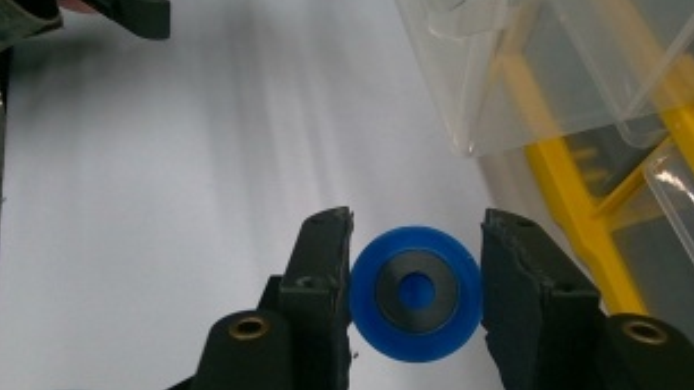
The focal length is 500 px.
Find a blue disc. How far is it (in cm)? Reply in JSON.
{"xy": [416, 275], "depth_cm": 8.9}
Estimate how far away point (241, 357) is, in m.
0.062
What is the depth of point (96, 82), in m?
0.342
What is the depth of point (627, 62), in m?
0.149
